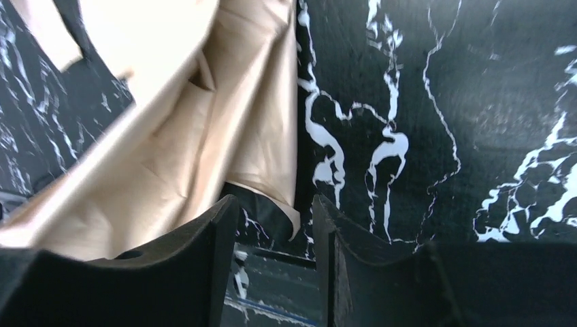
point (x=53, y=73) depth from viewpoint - 29.8 centimeters
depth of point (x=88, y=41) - 25.7 centimeters
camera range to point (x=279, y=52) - 17.8 centimeters
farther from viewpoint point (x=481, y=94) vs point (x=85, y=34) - point (x=85, y=34)
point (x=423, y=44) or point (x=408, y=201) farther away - point (x=408, y=201)
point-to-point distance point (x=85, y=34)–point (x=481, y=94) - 30.6 centimeters
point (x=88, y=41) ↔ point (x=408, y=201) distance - 29.3 centimeters
